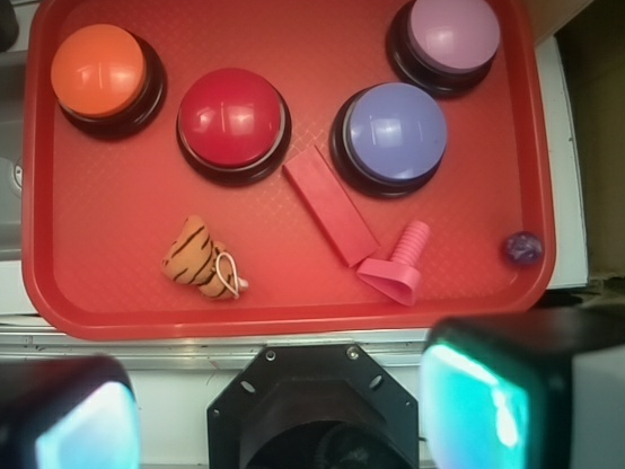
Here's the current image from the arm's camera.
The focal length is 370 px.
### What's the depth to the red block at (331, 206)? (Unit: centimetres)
28.6 centimetres

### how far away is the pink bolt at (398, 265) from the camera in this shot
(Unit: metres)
0.263 metres

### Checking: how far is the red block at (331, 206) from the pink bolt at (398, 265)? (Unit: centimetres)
6.7 centimetres

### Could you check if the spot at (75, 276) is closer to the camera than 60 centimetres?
yes

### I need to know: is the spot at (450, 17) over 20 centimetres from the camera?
yes

